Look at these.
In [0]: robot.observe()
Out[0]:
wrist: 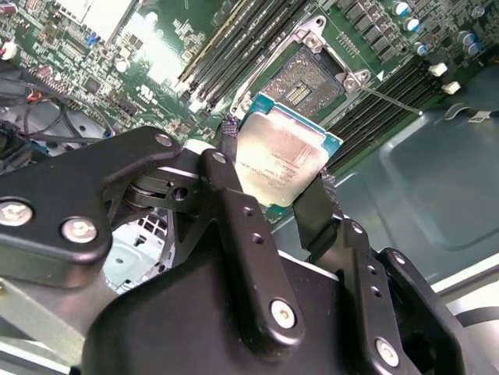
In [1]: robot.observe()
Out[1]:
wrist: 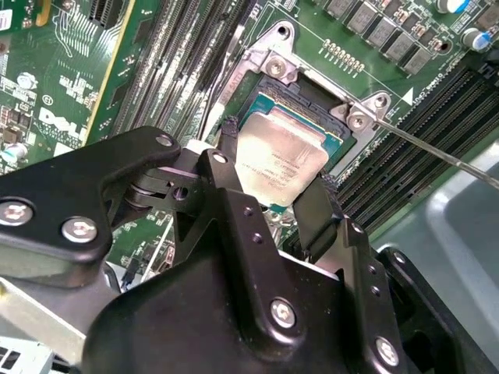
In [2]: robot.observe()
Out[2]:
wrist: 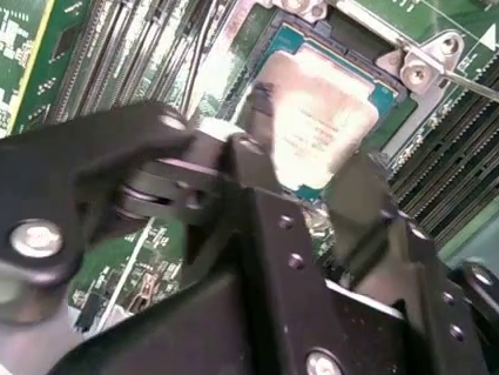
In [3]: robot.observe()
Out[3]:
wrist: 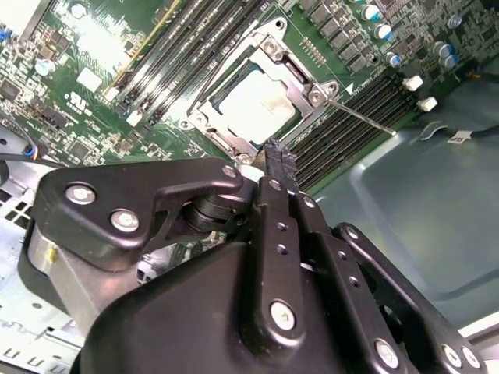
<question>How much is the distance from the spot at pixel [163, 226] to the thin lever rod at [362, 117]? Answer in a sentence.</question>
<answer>Measured in 3D, the distance from the spot at pixel [163, 226] to the thin lever rod at [362, 117] is 17.7 cm.</answer>
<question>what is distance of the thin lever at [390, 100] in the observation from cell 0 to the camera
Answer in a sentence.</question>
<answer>The thin lever at [390, 100] in the observation from cell 0 is at a depth of 25.6 cm.</answer>
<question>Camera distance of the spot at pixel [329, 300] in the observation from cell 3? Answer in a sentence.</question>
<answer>The range from the camera to the spot at pixel [329, 300] in the observation from cell 3 is 8.1 cm.</answer>
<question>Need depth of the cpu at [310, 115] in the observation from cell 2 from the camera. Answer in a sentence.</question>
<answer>The cpu at [310, 115] in the observation from cell 2 sits 15.6 cm from the camera.</answer>
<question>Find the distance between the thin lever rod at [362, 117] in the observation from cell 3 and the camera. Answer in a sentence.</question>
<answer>As far as I can tell, the thin lever rod at [362, 117] in the observation from cell 3 is 22.2 cm from the camera.</answer>
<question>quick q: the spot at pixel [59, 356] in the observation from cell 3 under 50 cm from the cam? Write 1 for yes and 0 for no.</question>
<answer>1</answer>
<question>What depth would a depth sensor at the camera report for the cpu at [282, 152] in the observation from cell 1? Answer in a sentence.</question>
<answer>The cpu at [282, 152] in the observation from cell 1 lies at roughly 14.2 cm from the camera.</answer>
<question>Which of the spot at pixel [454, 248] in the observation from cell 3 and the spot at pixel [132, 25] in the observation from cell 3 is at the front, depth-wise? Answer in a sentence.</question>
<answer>In the depth comparison of the spot at pixel [454, 248] in the observation from cell 3 and the spot at pixel [132, 25] in the observation from cell 3, the closer one is the spot at pixel [454, 248] in the observation from cell 3.</answer>
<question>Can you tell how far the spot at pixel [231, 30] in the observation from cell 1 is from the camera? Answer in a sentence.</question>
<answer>The camera depth at the spot at pixel [231, 30] in the observation from cell 1 is 13.0 cm.</answer>
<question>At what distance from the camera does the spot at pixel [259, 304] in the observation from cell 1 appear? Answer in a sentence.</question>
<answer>The spot at pixel [259, 304] in the observation from cell 1 sits 6.0 cm from the camera.</answer>
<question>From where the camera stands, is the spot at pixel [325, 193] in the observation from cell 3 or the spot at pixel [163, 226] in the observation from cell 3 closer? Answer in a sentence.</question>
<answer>Between the spot at pixel [163, 226] in the observation from cell 3 and the spot at pixel [325, 193] in the observation from cell 3, the nearer to the camera turns out to be the spot at pixel [163, 226] in the observation from cell 3.</answer>
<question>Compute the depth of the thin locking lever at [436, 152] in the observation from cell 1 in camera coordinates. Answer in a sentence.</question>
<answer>The camera sees the thin locking lever at [436, 152] in the observation from cell 1 at a depth of 11.0 cm.</answer>
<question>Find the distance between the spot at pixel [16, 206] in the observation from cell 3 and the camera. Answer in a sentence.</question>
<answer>From the lens, the spot at pixel [16, 206] in the observation from cell 3 is about 26.2 cm away.</answer>
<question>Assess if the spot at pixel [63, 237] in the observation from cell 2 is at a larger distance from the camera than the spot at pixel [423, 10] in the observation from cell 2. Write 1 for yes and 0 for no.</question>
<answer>0</answer>
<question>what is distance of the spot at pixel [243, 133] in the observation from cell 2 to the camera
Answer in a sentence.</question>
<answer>In camera coordinates, the spot at pixel [243, 133] in the observation from cell 2 has a depth of 11.7 cm.</answer>
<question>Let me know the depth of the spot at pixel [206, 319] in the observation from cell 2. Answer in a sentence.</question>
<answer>The estimated depth of the spot at pixel [206, 319] in the observation from cell 2 from the camera is 6.9 cm.</answer>
